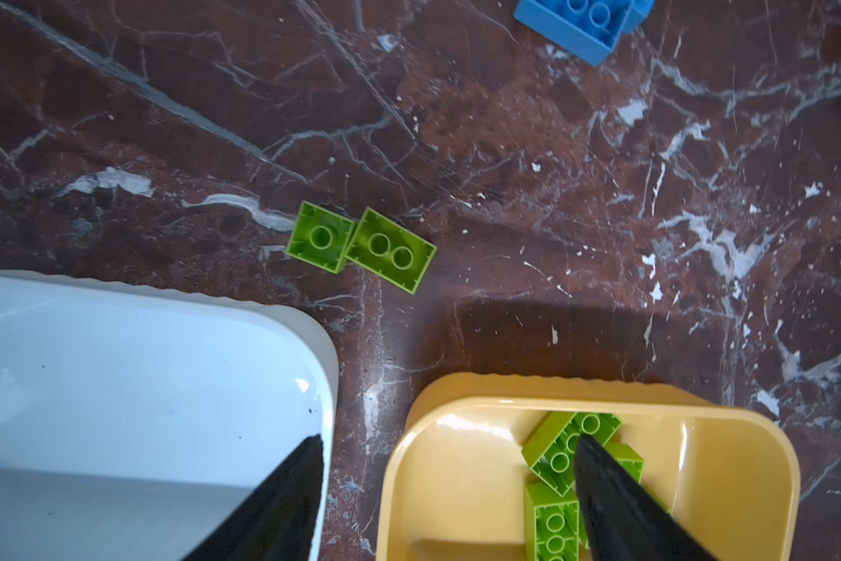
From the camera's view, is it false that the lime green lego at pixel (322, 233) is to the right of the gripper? yes
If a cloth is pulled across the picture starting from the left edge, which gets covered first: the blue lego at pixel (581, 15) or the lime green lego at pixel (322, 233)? the lime green lego
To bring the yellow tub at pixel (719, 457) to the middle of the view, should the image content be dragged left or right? left
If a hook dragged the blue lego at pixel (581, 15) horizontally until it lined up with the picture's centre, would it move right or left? left
